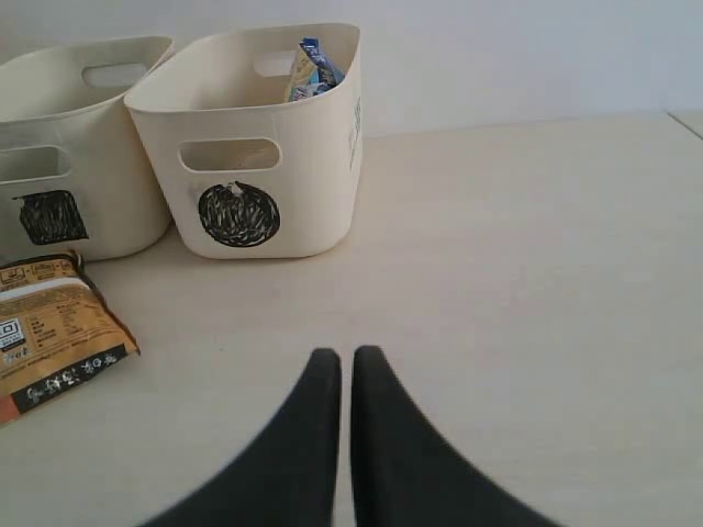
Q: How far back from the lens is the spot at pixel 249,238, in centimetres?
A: 46.3 centimetres
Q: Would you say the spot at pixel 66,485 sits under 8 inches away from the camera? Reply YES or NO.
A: NO
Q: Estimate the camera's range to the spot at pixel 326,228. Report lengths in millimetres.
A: 464 millimetres
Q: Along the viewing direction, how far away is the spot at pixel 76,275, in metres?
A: 0.440 metres
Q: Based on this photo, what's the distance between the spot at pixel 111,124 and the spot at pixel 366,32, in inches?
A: 12.1 inches
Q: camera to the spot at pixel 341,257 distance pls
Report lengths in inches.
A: 18.7 inches
